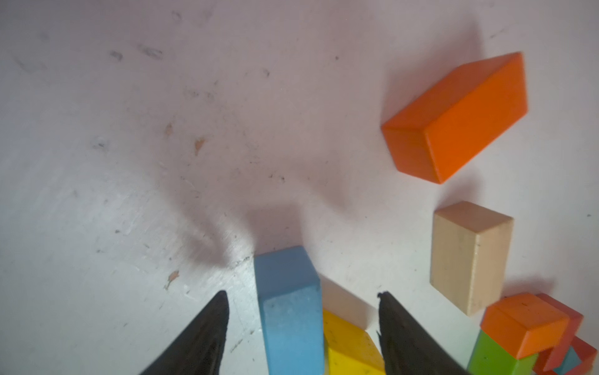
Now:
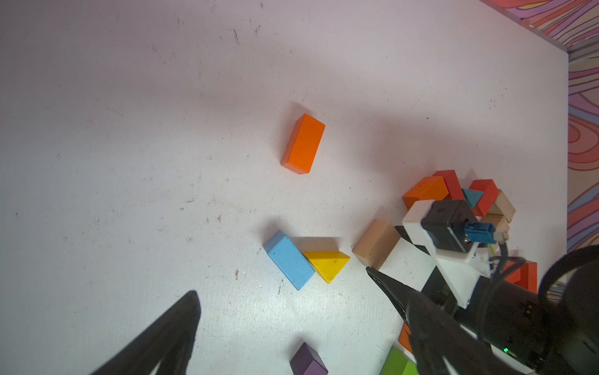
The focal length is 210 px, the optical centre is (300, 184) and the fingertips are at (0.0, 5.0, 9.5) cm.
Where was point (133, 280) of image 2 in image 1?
out of view
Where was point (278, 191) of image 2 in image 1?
[344, 175]
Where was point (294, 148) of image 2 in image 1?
[447, 117]
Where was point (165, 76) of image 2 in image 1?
out of view
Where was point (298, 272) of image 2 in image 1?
[294, 358]
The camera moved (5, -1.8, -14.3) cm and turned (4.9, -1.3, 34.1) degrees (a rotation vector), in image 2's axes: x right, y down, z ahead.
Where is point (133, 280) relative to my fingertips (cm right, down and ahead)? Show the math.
In image 1: out of view, so can't triangulate
Depth ≈ 20.7 cm
Right of the camera ≈ -16.6 cm
Down from the camera ≈ 8.9 cm
From the fingertips = (right, down, depth) - fingertips = (-16.6, 8.9, 20.7) - (0.0, 5.0, 9.5) = (-16.6, 3.9, 11.2) cm
Between the fingers? no
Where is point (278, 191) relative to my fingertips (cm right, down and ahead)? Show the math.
In image 1: (344, 175)
Lens distortion: small
With the camera's turn undone = (344, 175) rotated by (-4.9, 1.3, -34.1) degrees = (341, 167)
Parallax in x = 341 - 278 = 63 px
Pixels from centre = 341 - 300 = 41 px
Depth = (focal length · move right - pixels from centre · move ahead) / parallax = (210 · 5 - 41 · (-14.3)) / 63 = (1050 - (-586.3)) / 63 = 1636.3 / 63 = 26.0 cm
Right of the camera = (x - centre x) · depth / focal length = (278 - 300) · 26.0 / 210 = -2.7 cm
Down from the camera = (y - centre y) · depth / focal length = (191 - 184) · 26.0 / 210 = 0.9 cm
From the fingertips = (right, down, depth) - fingertips = (-2.7, 0.9, 26.0) - (0.0, 5.0, 9.5) = (-2.7, -4.1, 16.5) cm
Between the fingers? no
